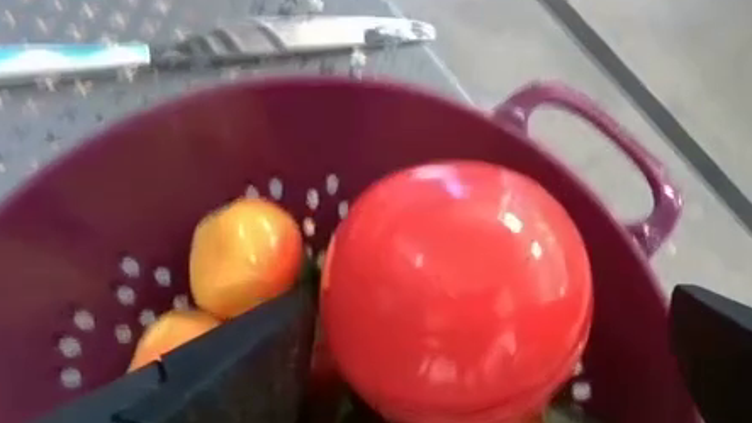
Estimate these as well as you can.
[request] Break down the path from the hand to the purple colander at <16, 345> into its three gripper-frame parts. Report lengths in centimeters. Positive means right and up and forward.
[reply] (-9.9, -0.7, +0.0)
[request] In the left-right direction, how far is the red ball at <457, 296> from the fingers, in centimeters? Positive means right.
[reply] -1.0
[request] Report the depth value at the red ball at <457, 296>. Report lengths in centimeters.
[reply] 9.4
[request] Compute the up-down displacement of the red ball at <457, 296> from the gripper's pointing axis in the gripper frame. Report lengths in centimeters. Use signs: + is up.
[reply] +1.1
